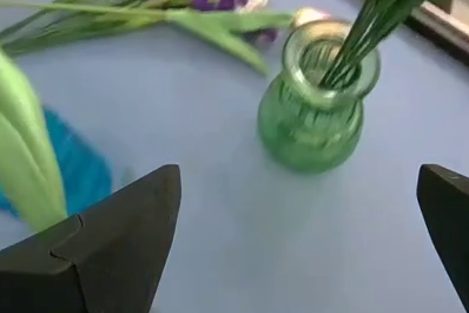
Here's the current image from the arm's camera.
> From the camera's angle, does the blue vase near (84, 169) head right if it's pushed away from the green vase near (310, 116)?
No.
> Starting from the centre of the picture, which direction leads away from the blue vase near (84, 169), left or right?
Right.
